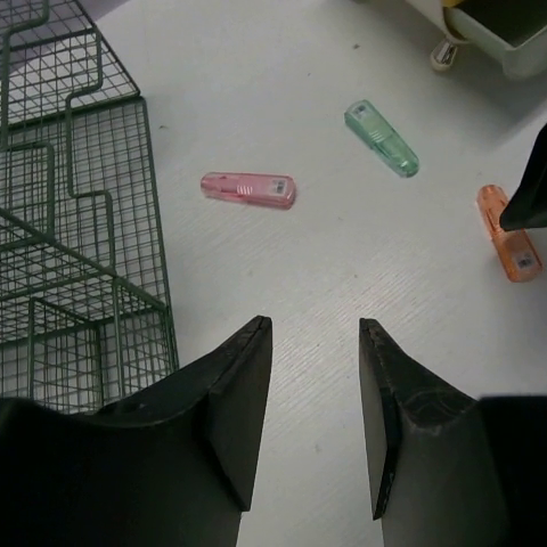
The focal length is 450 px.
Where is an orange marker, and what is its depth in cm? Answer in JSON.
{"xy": [516, 253], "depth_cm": 35.3}
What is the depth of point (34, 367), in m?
0.369
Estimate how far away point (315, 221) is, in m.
0.390
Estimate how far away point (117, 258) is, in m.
0.395
